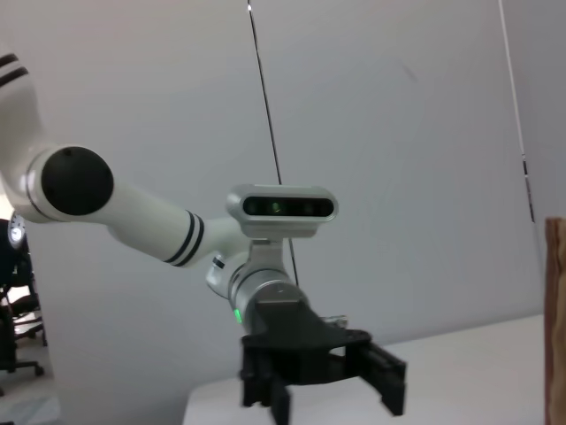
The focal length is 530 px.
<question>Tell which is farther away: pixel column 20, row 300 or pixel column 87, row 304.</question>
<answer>Pixel column 20, row 300</answer>
